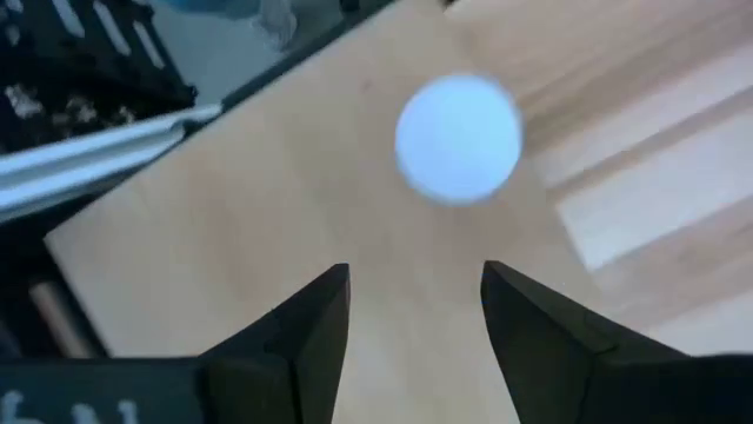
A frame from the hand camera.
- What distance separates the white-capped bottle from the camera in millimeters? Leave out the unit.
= 80
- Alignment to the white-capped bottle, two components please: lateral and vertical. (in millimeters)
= right 6, up 42
